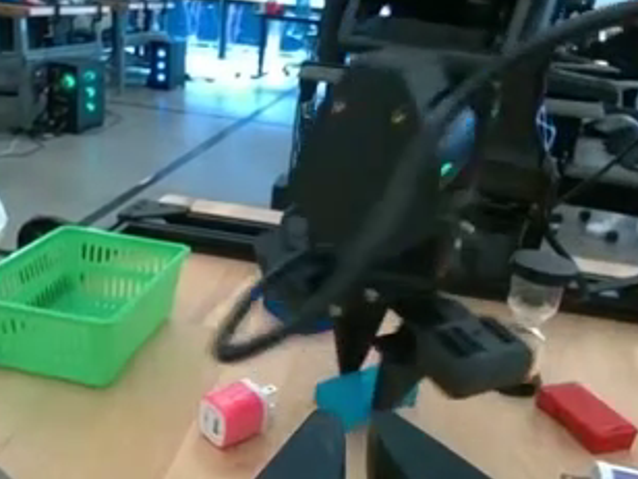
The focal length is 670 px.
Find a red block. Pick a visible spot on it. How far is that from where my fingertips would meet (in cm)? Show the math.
Where the fingertips would meet: pixel (351, 434), depth ≈ 11.0 cm
Red block: pixel (595, 424), depth ≈ 43.8 cm
Ahead = object depth - fingertip depth = 43.8 - 11.0 = 32.8 cm
Right of the fingertips ≈ 19.0 cm
Down from the fingertips ≈ 5.1 cm
Total distance = √(ahead² + right² + down²) = √(32.8² + 19.0² + 5.1²) = 38.2 cm
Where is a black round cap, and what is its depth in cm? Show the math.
Pixel: (543, 268)
Edge pixels: (515, 258), (574, 278)
Span in the image = √((574 - 515)² + (278 - 258)²) = 62 px
Real span ≈ 4.1 cm
Distance = focal length × real span / span in the image = 670 × 4.1 / 62 = 44.3 cm
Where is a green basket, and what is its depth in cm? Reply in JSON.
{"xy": [102, 287], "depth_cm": 55.8}
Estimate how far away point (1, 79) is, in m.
3.83
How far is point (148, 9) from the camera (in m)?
4.28
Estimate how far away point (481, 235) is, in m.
0.65
